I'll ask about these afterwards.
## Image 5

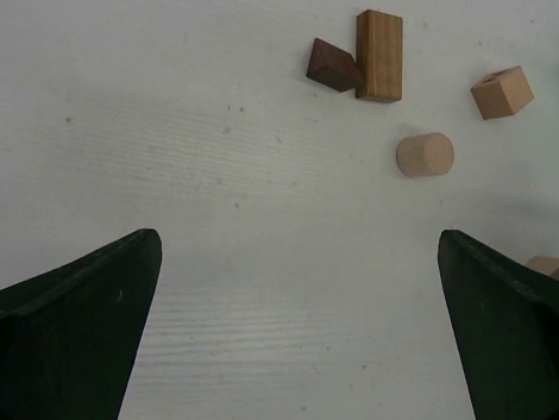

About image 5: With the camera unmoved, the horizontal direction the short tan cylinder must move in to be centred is left.
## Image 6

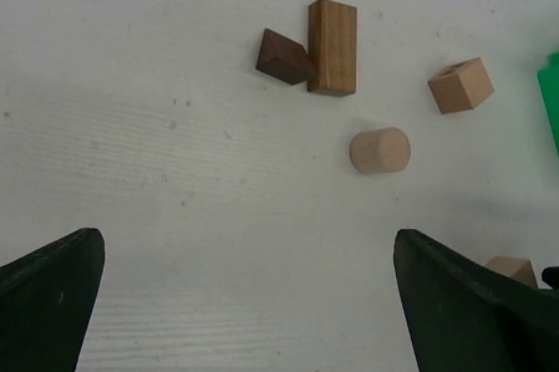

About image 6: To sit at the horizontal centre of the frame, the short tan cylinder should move left.
